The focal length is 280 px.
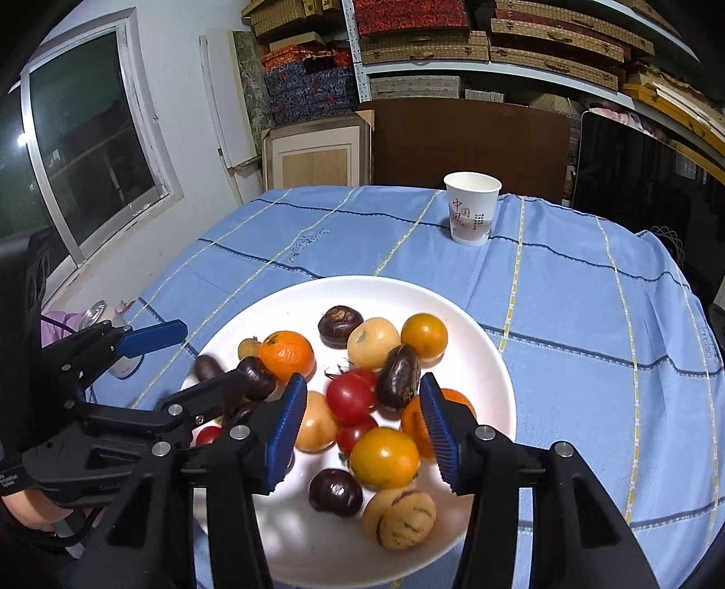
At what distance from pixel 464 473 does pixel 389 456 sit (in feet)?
0.24

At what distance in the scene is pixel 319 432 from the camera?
0.552 ft

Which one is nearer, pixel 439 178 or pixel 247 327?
pixel 247 327

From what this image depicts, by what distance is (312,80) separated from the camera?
104.8cm

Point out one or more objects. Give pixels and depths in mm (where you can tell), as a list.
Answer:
- white plate (490,363): 184 mm
- drink can (98,312)
- striped yellow fruit (399,519): 112 mm
- paper cup (471,208): 301 mm
- blurred dark oval fruit (399,376): 171 mm
- mandarin (292,356): 205 mm

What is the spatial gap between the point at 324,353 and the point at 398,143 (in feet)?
3.62

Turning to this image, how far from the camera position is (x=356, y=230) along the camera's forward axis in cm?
40.6

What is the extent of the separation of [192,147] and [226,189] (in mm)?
320

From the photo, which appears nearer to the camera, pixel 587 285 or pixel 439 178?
pixel 587 285

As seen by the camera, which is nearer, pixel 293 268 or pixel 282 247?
pixel 293 268

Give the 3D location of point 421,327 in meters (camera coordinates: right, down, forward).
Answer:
(0.042, 0.014, 0.204)

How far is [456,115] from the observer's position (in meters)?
0.87

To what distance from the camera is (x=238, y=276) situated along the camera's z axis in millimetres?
366

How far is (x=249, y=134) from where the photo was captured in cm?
122.7

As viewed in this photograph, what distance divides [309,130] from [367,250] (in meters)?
1.13

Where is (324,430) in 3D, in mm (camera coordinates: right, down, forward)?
(-26, 79, 169)

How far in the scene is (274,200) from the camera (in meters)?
0.54

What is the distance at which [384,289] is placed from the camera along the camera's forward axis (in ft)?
0.85
